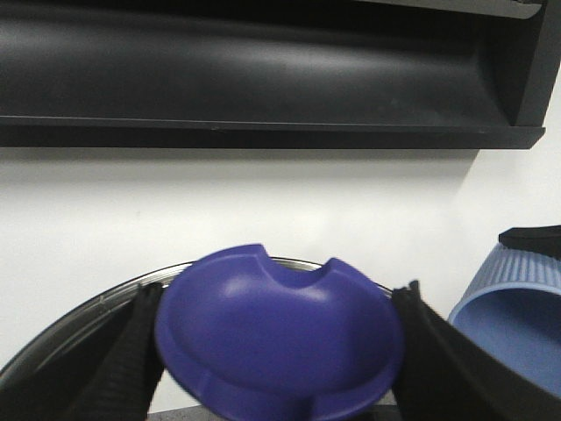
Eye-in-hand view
Looking at the spot at pixel <376, 101> and the spot at pixel <82, 353>, the one further back is the spot at pixel <376, 101>.
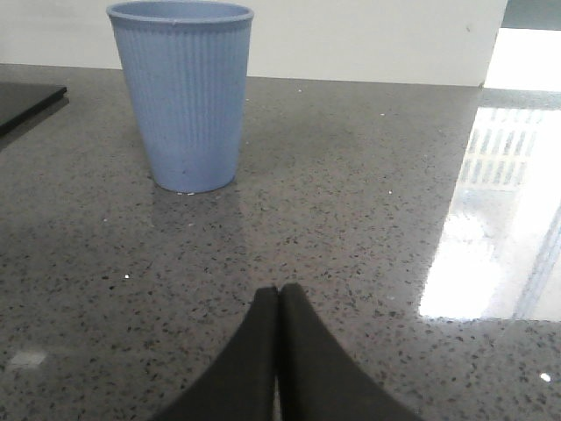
Looking at the spot at pixel <244, 45> and the spot at pixel <445, 90>, the one further back is the spot at pixel <445, 90>.
